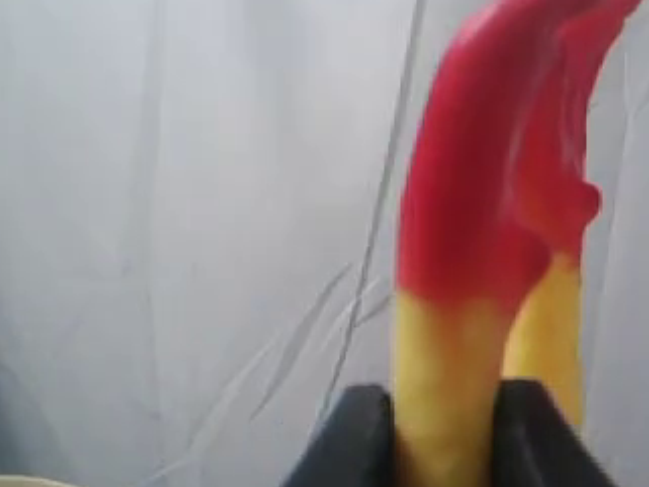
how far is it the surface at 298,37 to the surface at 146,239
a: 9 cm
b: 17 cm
b: 17 cm
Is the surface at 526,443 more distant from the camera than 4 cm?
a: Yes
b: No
a: Yes
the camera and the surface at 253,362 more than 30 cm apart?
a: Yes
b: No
a: Yes
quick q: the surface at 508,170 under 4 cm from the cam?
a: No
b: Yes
a: No
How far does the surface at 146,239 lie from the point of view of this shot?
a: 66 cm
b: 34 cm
a: 66 cm
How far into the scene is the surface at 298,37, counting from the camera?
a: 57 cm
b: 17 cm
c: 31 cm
a: 57 cm
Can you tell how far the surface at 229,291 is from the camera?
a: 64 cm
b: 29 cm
a: 64 cm
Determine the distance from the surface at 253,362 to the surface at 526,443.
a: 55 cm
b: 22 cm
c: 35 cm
a: 55 cm
